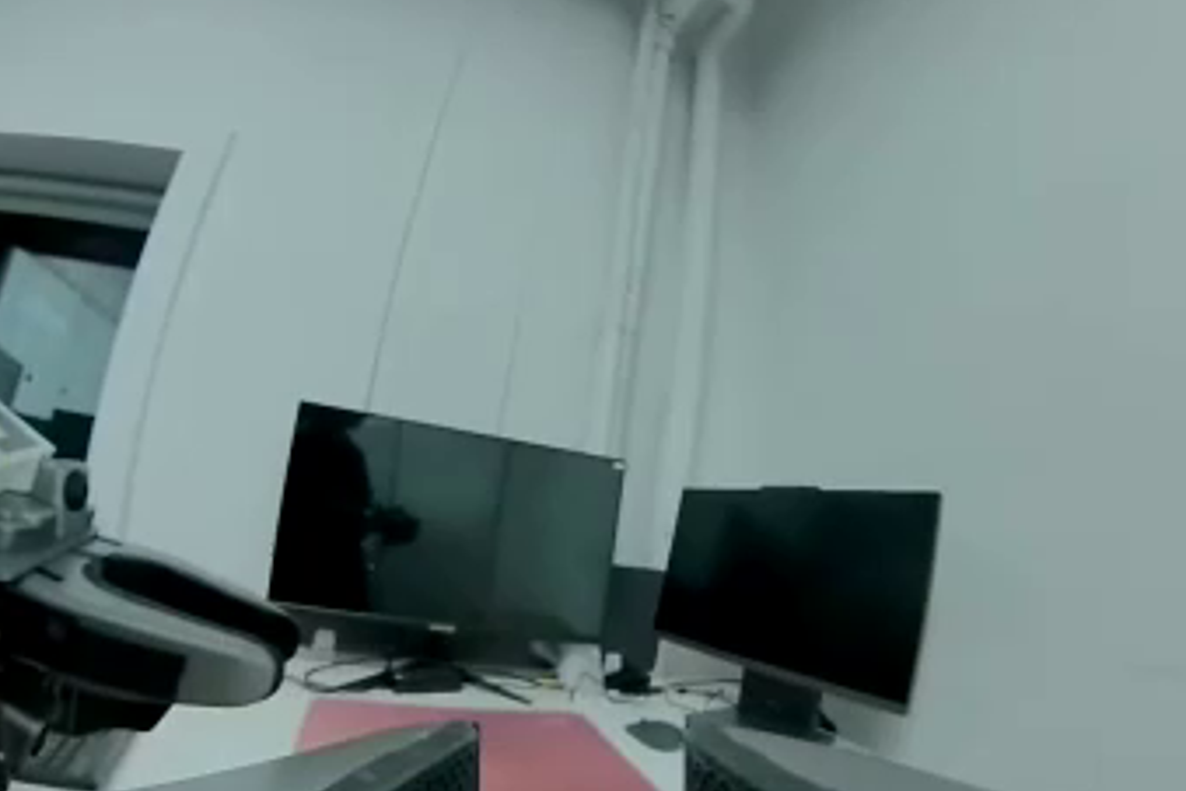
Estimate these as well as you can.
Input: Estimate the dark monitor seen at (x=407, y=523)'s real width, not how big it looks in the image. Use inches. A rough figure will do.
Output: 14
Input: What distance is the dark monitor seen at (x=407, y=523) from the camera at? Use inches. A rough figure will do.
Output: 36
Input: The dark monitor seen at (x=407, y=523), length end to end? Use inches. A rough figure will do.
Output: 24
